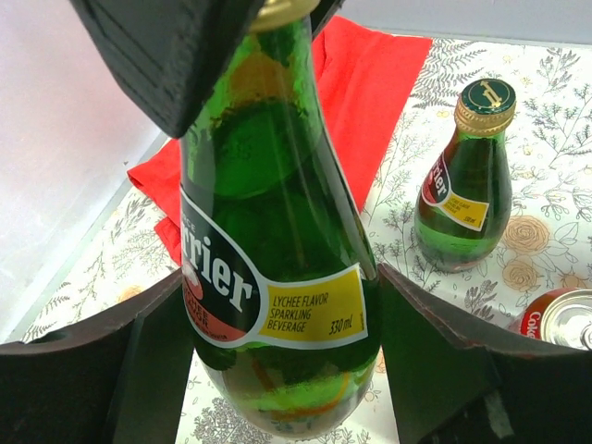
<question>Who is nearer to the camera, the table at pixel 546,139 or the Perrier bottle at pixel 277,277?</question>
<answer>The Perrier bottle.</answer>
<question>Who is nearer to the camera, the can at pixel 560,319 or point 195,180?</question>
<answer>Point 195,180.</answer>
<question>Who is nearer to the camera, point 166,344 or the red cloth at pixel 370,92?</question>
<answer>Point 166,344.</answer>
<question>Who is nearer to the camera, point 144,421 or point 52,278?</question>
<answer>Point 144,421.</answer>
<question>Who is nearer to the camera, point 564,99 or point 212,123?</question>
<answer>Point 212,123.</answer>
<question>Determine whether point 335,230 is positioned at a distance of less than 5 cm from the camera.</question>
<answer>Nope.</answer>
